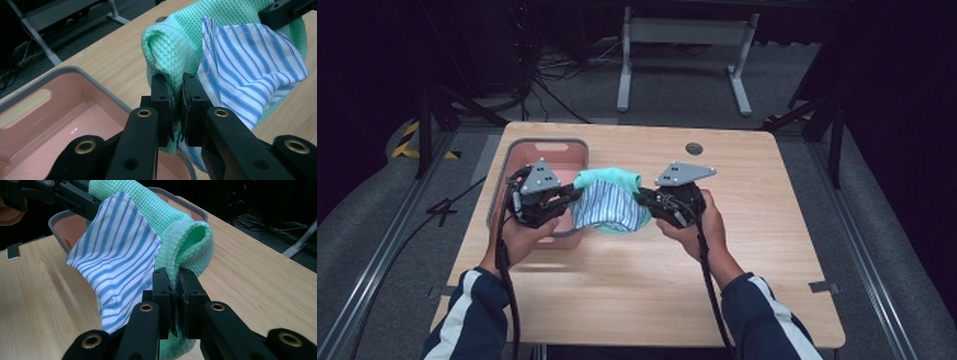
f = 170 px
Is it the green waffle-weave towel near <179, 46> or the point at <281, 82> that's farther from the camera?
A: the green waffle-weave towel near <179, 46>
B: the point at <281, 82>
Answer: B
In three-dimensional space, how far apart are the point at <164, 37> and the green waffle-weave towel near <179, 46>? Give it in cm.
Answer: 1.0 cm
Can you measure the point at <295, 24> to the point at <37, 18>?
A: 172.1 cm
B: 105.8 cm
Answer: A
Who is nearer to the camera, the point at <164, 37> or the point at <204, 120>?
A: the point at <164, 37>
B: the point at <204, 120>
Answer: B
